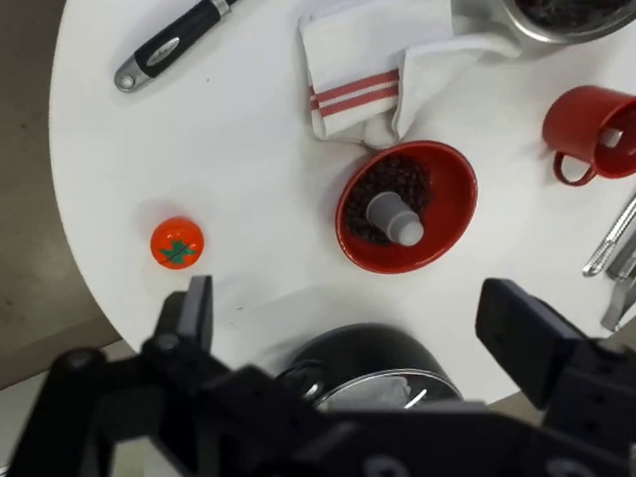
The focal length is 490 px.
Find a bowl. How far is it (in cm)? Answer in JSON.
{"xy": [451, 198], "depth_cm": 57.3}
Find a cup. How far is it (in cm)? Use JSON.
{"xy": [392, 217], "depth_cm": 53.9}
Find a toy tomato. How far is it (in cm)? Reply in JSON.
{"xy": [177, 243], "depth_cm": 53.0}
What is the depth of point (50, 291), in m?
1.471
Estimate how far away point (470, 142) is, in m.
0.573
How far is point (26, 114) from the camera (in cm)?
121.8
